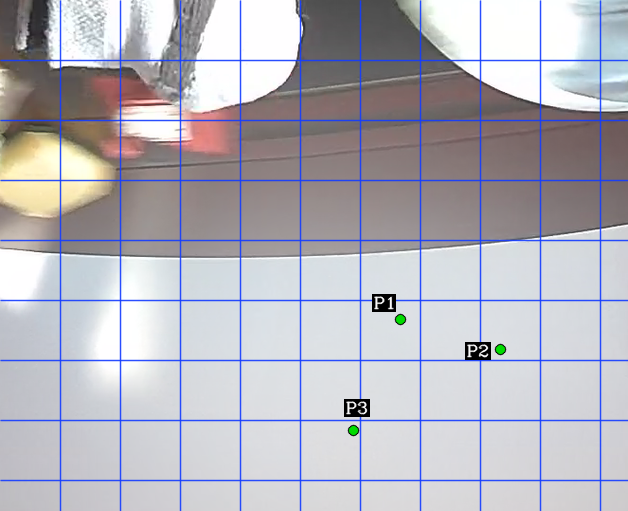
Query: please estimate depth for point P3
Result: About 51.6 cm.
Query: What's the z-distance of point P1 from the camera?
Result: About 54.7 cm.
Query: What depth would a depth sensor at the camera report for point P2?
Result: About 51.3 cm.
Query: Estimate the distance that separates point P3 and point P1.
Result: About 11.0 cm.
